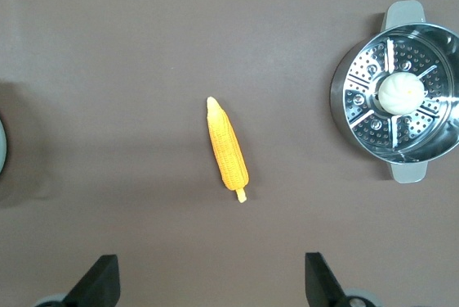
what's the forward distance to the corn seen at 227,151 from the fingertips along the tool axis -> around 0.415 m
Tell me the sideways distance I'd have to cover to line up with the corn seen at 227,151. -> 0.003 m right
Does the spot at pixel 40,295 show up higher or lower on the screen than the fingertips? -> lower
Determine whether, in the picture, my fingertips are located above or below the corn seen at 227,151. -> below
